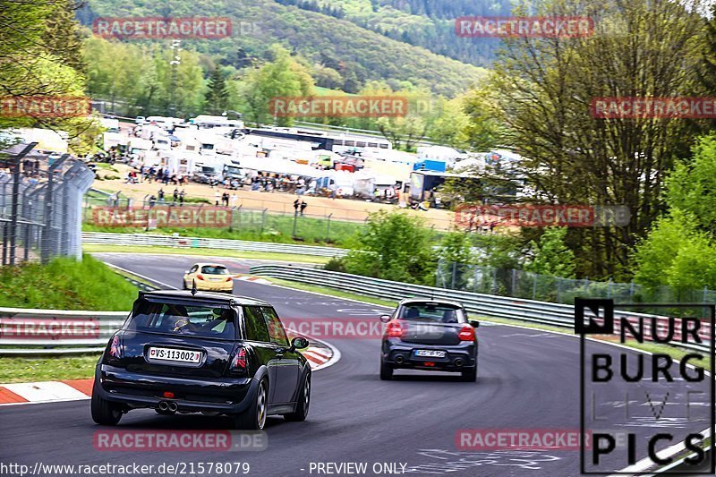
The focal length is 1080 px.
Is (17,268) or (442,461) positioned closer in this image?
(442,461)

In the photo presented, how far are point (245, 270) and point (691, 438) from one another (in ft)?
163

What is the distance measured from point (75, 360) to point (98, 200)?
183 ft

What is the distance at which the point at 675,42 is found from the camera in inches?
1875

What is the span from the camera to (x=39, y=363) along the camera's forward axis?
16.3m

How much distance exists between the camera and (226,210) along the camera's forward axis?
77000 millimetres

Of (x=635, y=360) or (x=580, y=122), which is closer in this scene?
(x=635, y=360)

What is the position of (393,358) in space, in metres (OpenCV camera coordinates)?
(0.60, 2.02, 18.19)

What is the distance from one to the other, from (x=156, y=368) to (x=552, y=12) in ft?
136

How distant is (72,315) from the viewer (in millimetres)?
17328

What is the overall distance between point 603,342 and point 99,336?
55.0ft

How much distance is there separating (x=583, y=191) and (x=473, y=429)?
125ft

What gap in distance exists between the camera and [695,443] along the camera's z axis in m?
10.3

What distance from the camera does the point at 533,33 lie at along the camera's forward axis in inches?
1886

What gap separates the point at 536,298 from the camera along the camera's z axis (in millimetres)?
40000

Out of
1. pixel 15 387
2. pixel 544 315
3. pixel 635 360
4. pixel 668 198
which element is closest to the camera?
pixel 15 387

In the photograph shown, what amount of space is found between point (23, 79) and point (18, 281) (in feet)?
28.3

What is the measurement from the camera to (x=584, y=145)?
4919 centimetres

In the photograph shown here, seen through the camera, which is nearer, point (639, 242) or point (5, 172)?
point (5, 172)

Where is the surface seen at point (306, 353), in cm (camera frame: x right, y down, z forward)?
(-114, 254, 2384)

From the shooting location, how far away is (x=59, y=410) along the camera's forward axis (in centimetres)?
1145

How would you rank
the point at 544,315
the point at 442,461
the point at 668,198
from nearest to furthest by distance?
the point at 442,461 < the point at 544,315 < the point at 668,198

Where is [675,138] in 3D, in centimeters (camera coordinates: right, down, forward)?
(1461, -462, 4962)
